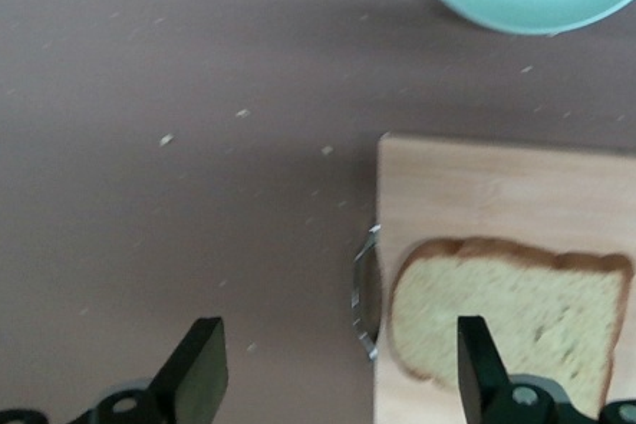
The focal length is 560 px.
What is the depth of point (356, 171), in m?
0.374
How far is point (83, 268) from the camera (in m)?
0.458
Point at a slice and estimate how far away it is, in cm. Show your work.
Location: (552, 308)
Edge pixels: (392, 293), (616, 337)
Size in pixels = √((616 - 392)² + (337 - 293)²) = 228 px
Real size ≈ 13.9 cm
Distance = focal length · real size / size in pixels = 560 · 13.9 / 228 = 34.1 cm
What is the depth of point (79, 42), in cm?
39.6
